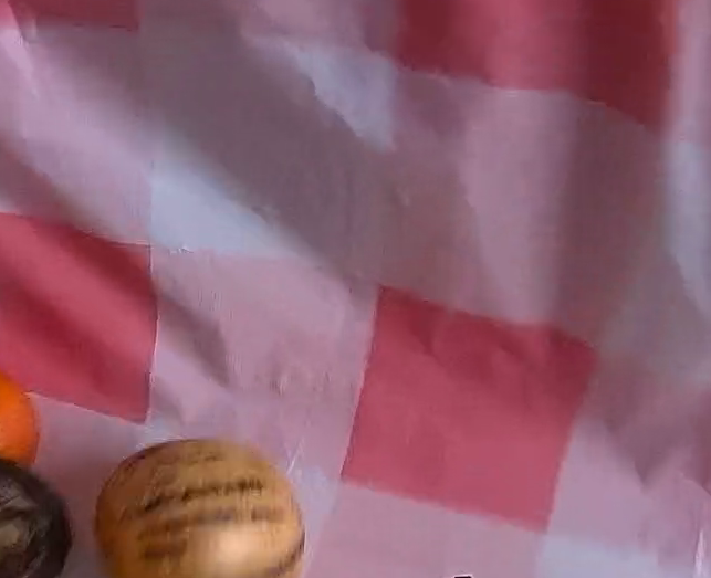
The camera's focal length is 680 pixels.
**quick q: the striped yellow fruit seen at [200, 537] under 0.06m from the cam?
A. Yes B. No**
B

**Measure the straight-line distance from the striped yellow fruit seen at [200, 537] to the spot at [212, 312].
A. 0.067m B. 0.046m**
A

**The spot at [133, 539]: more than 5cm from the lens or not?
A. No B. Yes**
B

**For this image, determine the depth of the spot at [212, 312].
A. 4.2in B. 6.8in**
B

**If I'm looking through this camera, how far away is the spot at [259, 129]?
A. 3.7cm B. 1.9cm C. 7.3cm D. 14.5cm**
D

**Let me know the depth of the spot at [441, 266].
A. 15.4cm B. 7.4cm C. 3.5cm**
A

